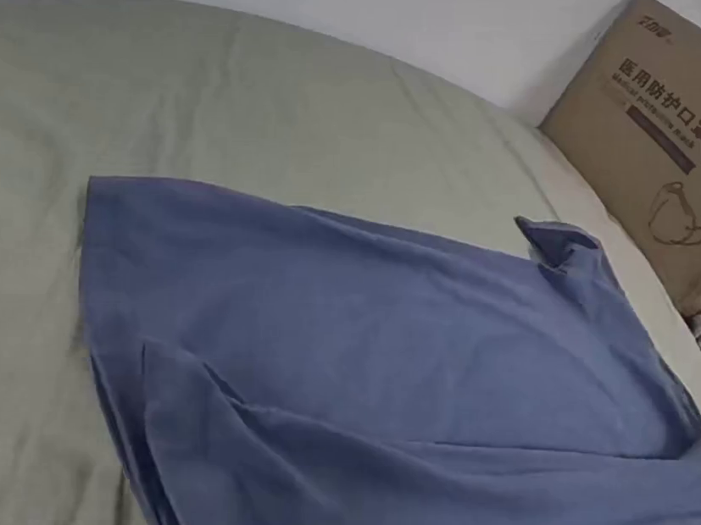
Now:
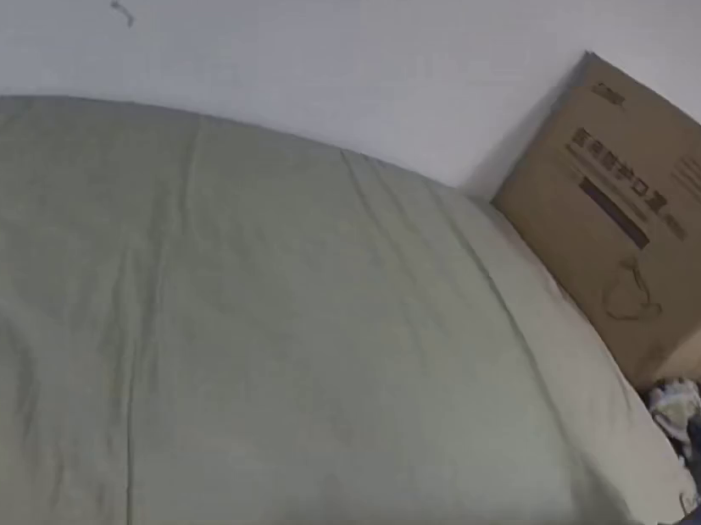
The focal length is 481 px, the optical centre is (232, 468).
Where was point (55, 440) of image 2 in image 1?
[77, 212]
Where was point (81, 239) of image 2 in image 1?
[121, 82]
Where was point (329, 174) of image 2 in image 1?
[372, 70]
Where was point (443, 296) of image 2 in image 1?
[484, 177]
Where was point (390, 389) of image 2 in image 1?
[426, 226]
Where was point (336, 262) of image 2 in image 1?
[375, 128]
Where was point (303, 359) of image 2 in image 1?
[337, 185]
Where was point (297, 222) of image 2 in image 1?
[338, 95]
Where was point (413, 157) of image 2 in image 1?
[459, 72]
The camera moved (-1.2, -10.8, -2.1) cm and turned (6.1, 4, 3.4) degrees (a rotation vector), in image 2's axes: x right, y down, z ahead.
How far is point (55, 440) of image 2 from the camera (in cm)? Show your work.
Same point in image 1: (77, 212)
Lens distortion: too large to triangulate
Depth ≈ 29.4 cm
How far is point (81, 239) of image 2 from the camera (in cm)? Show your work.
Same point in image 1: (121, 82)
Lens distortion: too large to triangulate
Depth ≈ 40.8 cm
